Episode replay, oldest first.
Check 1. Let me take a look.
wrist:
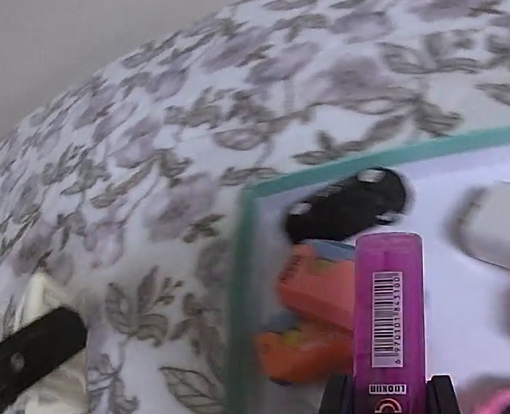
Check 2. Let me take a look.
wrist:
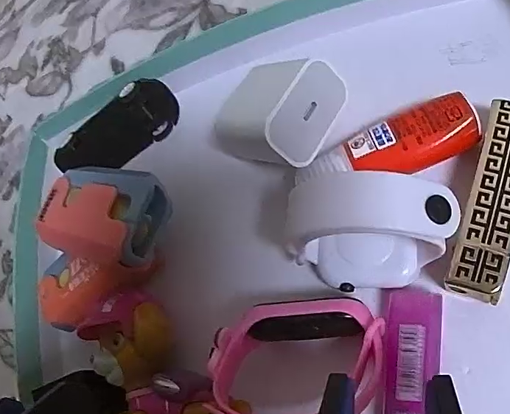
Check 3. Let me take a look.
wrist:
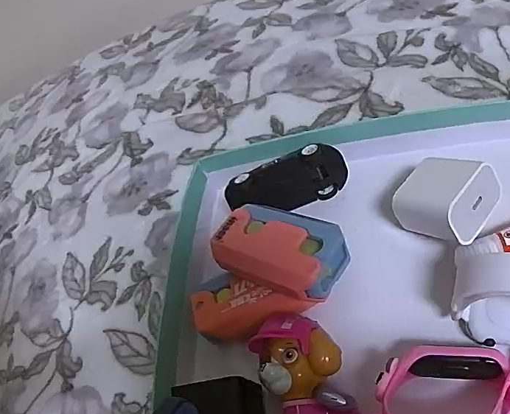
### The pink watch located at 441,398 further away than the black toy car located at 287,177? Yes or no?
No.

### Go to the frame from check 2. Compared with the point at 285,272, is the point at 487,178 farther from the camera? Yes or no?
No.

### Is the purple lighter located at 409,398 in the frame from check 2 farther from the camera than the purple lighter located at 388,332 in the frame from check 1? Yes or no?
Yes.

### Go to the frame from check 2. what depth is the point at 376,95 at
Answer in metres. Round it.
0.20

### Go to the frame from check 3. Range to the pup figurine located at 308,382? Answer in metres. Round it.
0.19

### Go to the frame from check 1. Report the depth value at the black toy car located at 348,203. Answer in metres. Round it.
0.24

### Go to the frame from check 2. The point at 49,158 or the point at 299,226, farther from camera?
point at 49,158

